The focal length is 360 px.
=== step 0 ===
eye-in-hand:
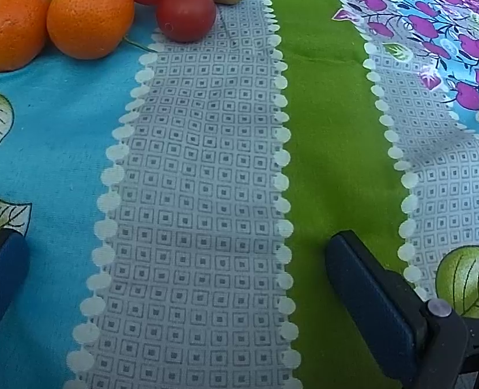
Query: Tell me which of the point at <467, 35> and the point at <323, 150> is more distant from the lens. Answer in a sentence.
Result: The point at <467, 35> is deeper.
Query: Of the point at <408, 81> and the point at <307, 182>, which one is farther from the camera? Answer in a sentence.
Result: The point at <408, 81> is the farther one.
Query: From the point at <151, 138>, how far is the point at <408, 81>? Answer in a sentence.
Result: The distance is about 12.5 centimetres.
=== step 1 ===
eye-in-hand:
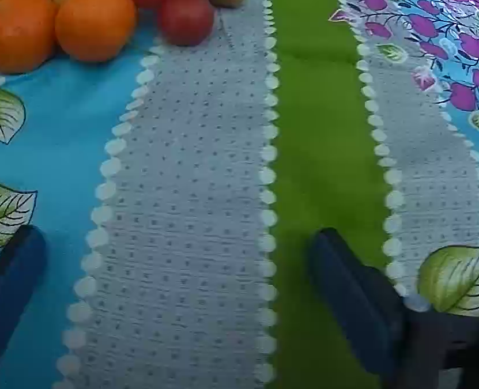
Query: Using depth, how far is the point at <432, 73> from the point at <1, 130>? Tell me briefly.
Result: Approximately 21.8 centimetres.
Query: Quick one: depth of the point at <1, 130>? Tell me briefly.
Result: Around 13.0 centimetres.
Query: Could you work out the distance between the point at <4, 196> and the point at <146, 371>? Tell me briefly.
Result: Somewhere around 8.5 centimetres.
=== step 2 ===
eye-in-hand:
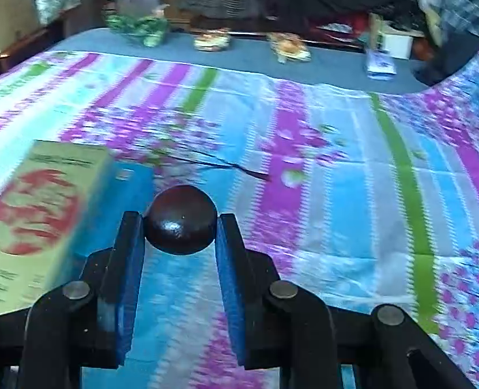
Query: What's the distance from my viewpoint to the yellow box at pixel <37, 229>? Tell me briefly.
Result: 31.7 centimetres, roughly.
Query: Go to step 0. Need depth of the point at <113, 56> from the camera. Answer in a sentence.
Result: The depth is 14.1 centimetres.
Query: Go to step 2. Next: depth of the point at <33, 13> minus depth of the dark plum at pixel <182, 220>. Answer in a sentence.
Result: The point at <33, 13> sits 134.5 centimetres further back.
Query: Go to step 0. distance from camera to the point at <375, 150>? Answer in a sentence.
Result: It's roughly 13.1 centimetres from the lens.
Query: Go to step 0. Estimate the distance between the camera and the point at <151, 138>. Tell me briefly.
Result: Approximately 12.2 centimetres.
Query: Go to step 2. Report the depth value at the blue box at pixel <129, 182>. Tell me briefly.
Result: 44.0 centimetres.
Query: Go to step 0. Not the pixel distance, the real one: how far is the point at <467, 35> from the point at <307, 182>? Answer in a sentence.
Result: I get 18.5 centimetres.
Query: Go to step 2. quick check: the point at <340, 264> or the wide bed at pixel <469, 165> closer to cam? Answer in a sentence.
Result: The nearer one is the point at <340, 264>.
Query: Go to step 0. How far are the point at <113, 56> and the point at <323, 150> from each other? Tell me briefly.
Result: Best guess: 9.9 centimetres.
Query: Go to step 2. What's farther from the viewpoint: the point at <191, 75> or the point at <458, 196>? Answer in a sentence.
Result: The farther one is the point at <191, 75>.
